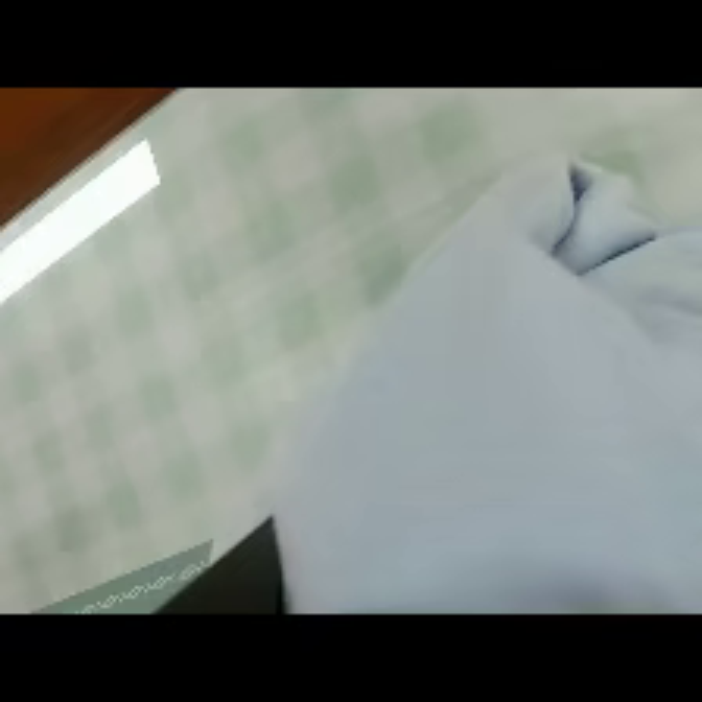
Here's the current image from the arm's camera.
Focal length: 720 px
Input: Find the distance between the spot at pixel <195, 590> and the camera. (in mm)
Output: About 140 millimetres.
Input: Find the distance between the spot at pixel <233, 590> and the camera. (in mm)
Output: About 139 millimetres.
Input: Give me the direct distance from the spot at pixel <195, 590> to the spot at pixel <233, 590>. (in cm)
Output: About 0.8 centimetres.
